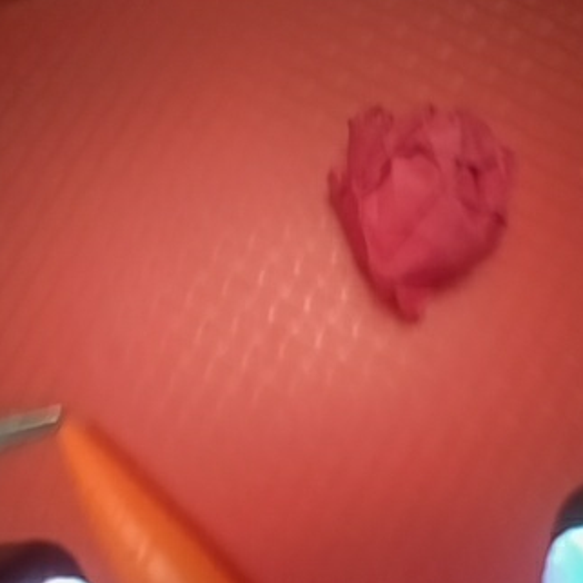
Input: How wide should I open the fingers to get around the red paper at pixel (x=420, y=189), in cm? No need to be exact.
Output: About 6 cm across.
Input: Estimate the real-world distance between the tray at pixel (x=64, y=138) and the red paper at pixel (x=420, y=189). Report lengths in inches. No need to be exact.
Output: My estimate is 5 in.
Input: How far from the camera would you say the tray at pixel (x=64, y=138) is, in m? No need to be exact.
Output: That's 0.20 m.
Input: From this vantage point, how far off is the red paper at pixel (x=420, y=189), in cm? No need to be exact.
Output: That's 19 cm.
